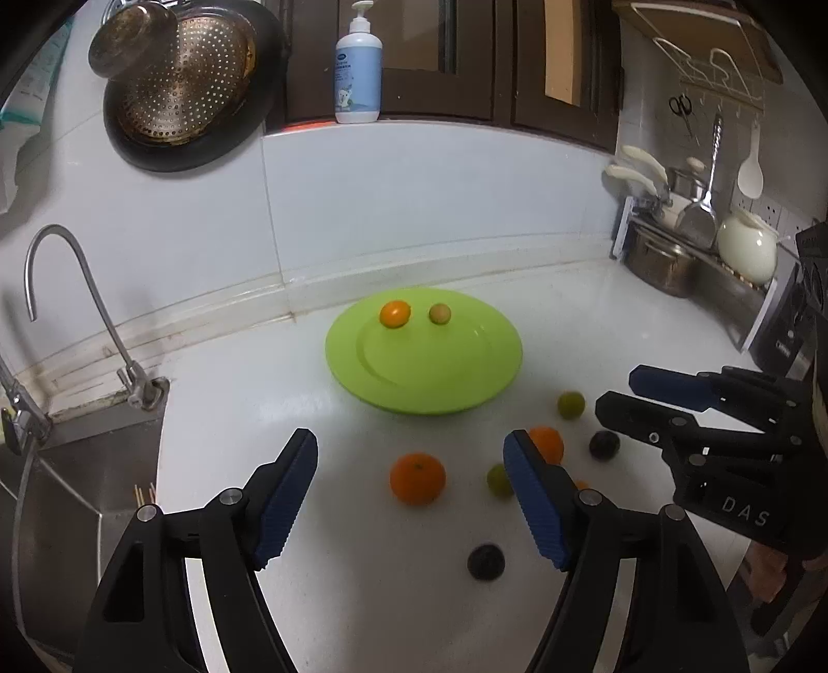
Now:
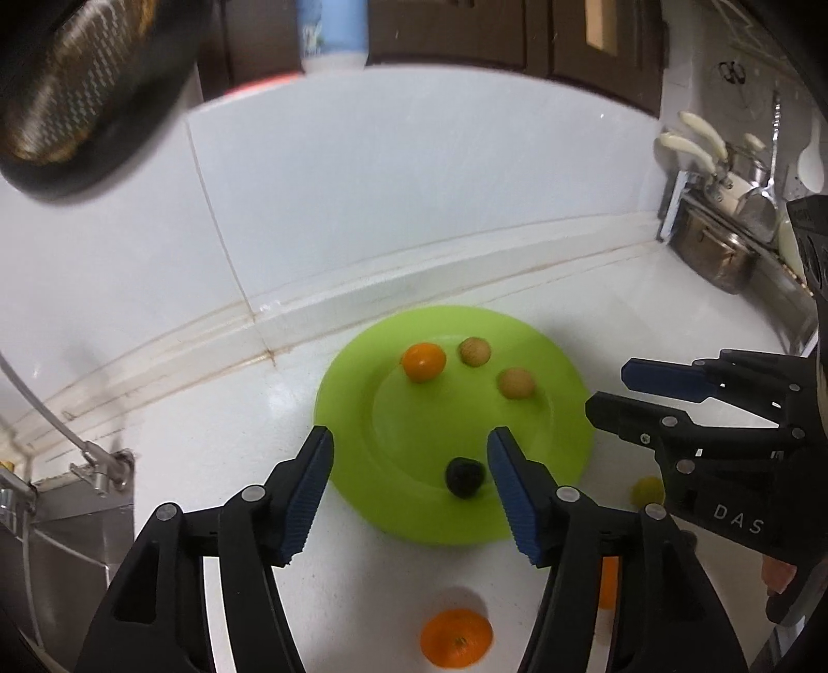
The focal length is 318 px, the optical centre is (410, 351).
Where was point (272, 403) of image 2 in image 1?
[292, 344]
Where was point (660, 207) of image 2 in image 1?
[612, 230]
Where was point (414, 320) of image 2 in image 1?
[398, 296]
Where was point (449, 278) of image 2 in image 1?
[426, 273]
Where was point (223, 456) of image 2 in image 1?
[250, 375]
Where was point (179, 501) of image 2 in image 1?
[208, 406]
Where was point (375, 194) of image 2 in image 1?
[377, 208]
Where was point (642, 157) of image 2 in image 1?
[591, 186]
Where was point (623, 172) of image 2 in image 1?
[572, 199]
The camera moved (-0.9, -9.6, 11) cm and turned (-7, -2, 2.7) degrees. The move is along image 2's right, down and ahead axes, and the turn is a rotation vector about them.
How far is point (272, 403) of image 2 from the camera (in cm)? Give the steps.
Same point in image 1: (292, 344)
Lens distortion: too large to triangulate
Depth by eye ≈ 26.9 cm
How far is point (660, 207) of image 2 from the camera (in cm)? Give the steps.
Same point in image 1: (612, 230)
Lens distortion: too large to triangulate
Depth by eye ≈ 44.3 cm
